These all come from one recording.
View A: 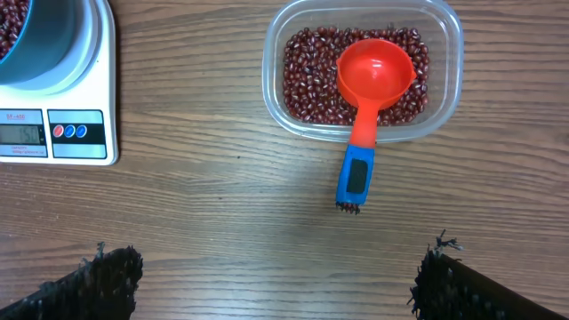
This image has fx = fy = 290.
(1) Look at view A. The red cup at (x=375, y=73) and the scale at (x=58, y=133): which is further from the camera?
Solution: I'd go with the scale.
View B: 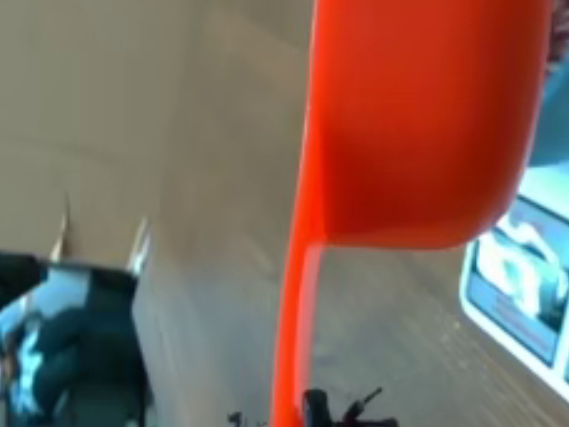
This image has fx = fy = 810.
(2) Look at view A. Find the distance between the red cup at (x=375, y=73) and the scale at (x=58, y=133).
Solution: The distance is about 0.349 m.
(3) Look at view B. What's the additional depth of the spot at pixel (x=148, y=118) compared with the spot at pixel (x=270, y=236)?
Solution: It's 0.390 m deeper.
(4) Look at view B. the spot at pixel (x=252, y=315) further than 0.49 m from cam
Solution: Yes
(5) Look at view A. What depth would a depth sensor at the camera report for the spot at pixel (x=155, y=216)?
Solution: Roughly 0.335 m.
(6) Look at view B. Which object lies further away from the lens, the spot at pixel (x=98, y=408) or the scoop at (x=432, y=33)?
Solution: The spot at pixel (x=98, y=408), it's more distant.
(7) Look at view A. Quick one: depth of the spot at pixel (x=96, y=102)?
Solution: About 0.313 m.
